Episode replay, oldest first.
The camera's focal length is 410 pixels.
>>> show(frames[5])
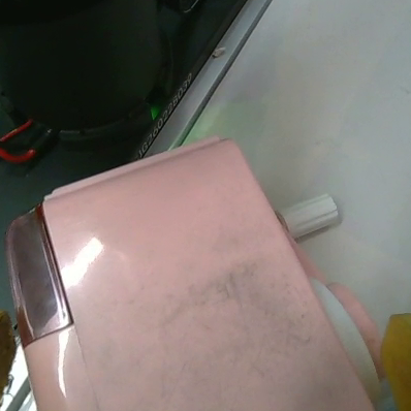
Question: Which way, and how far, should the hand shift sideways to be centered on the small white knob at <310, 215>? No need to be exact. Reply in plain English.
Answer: The left/right gap between the gripper fingers and the small white knob at <310, 215> measures 41mm to the right.

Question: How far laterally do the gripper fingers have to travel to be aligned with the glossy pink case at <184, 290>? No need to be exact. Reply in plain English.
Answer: I need to move sideways to line up with the glossy pink case at <184, 290>, and the move is 3mm to the left.

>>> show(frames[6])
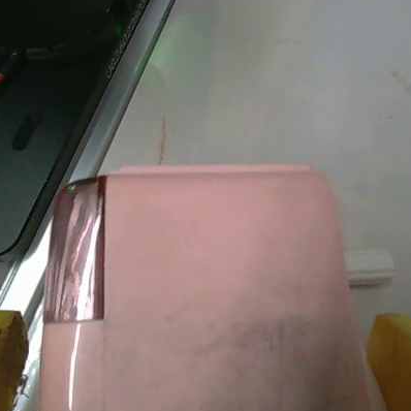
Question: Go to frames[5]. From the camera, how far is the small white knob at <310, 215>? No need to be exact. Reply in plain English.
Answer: In camera coordinates, the small white knob at <310, 215> has a depth of 147mm.

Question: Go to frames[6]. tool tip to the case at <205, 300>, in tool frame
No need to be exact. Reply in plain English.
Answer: The arm brings its fingertips to the case at <205, 300> by translating the gripper 1mm to the right, 16mm up and 7mm back.

